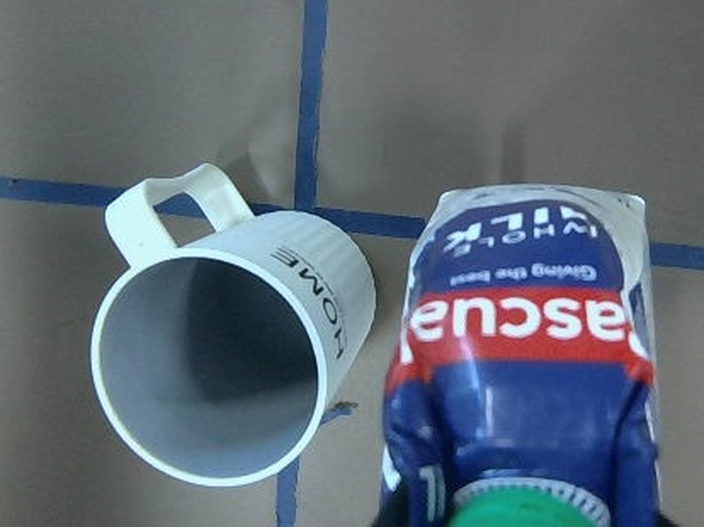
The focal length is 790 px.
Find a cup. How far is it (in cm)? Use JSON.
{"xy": [228, 337], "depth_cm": 34.7}
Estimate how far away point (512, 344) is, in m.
0.13
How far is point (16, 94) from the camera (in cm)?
35.5
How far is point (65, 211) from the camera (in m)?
0.36
